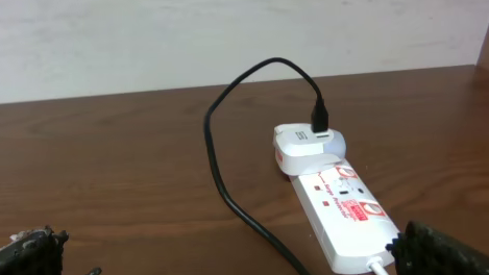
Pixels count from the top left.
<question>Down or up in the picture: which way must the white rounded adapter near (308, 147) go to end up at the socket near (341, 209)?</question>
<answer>down</answer>
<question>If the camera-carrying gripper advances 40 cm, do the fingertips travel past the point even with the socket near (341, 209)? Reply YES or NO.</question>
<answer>YES</answer>
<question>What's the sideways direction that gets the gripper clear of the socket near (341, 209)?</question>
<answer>left</answer>
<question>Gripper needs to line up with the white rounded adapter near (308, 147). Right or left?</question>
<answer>right</answer>
